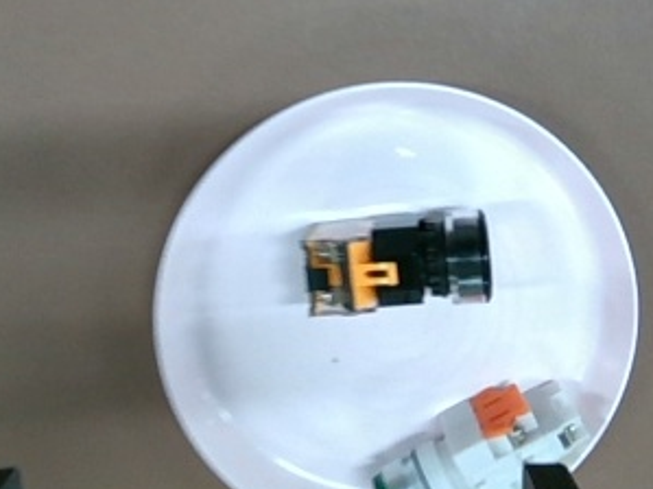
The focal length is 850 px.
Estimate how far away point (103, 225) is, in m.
0.335
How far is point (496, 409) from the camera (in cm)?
32.6
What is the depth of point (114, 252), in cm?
33.6
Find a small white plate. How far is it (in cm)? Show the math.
Position in the image: (291, 400)
Opposite edges: (204, 456), (583, 168)
Apparent size = √((583 - 204)² + (456 - 168)²) = 476 px
True size ≈ 18.5 cm
Depth = focal length · true size / apparent size = 850 · 18.5 / 476 = 33.0 cm
